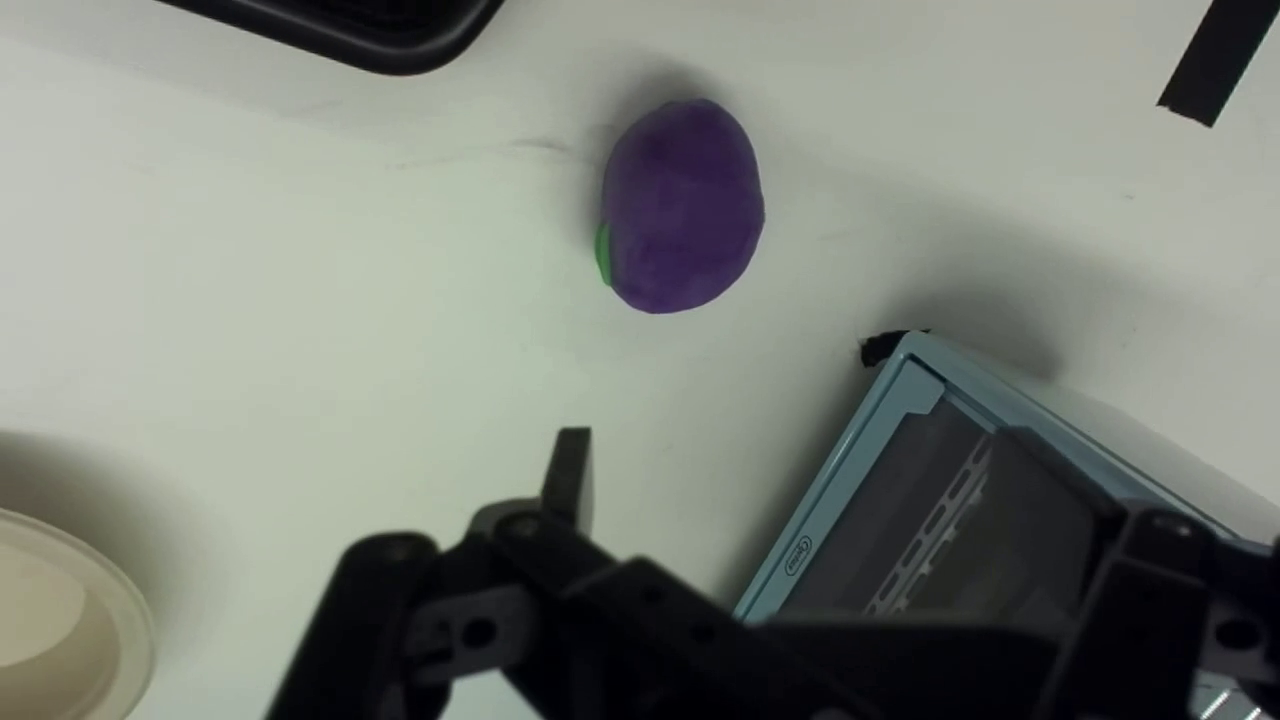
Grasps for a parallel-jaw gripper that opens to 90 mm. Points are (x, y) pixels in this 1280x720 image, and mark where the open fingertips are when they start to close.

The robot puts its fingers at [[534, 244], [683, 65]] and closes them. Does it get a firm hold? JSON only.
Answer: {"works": false, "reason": "slips"}

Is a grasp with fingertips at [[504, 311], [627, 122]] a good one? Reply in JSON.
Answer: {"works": false, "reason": "misses"}

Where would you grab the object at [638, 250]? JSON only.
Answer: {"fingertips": [[606, 294], [742, 120]]}

